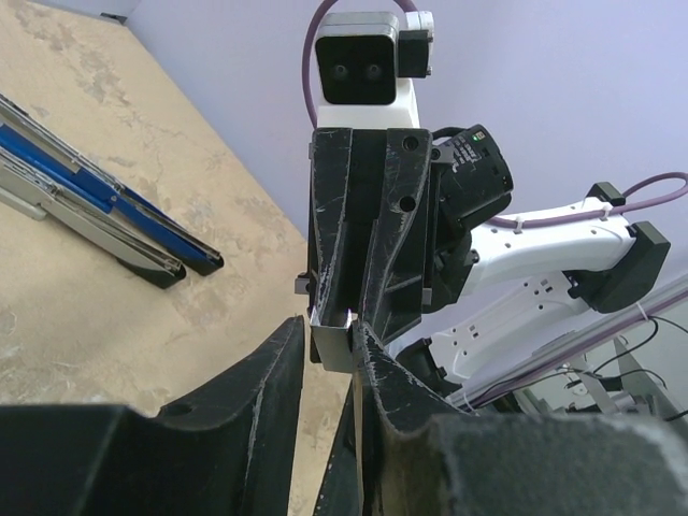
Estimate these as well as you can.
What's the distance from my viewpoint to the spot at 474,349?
53.4 cm
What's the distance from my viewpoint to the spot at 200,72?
78.9 cm
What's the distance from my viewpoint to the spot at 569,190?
73.5 cm
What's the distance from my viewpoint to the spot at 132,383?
36.7 cm
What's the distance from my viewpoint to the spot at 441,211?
30.5 cm
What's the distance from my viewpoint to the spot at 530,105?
70.4 cm
